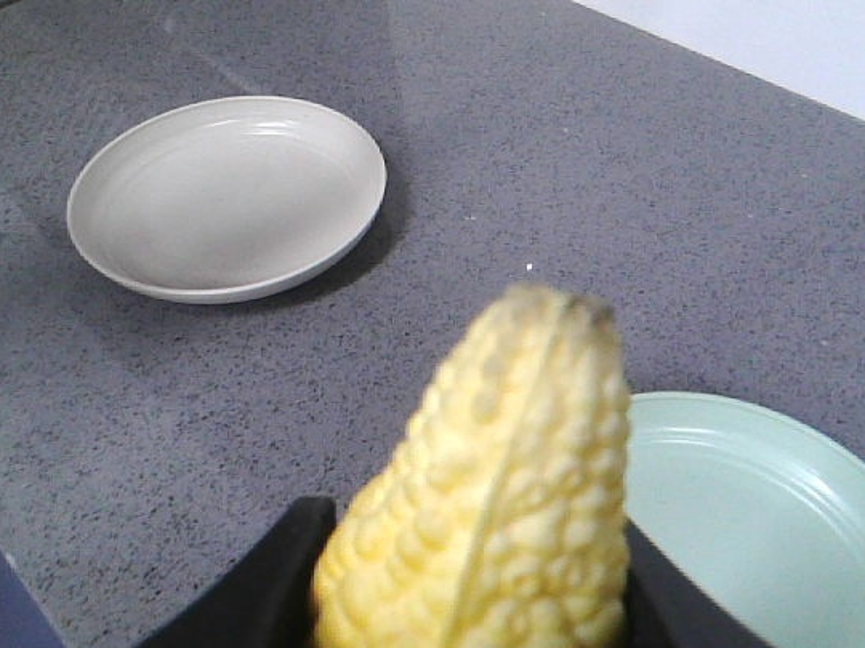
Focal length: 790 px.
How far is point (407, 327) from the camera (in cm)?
45.7
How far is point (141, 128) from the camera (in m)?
0.546
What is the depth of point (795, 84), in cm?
59.9
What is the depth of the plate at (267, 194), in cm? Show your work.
Actual size ≈ 19.4 cm
Edges: (68, 220), (385, 180)
Size in the image = √((385 - 68)² + (220 - 180)²) = 320 px
Distance = focal length · actual size / size in the image = 790 · 19.4 / 320 = 47.9 cm
